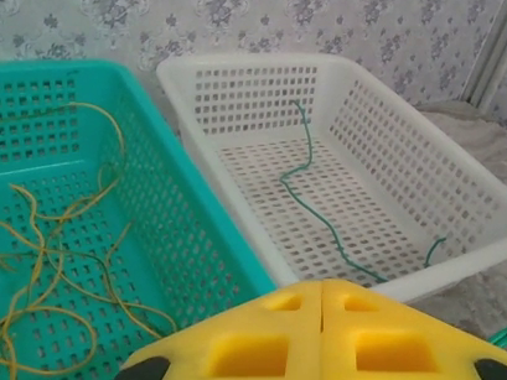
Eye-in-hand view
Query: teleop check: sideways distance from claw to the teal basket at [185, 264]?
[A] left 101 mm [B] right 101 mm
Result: A
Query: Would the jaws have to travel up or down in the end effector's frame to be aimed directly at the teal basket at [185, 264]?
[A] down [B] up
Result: A
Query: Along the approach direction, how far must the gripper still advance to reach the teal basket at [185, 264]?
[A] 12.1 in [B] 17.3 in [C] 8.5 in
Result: C
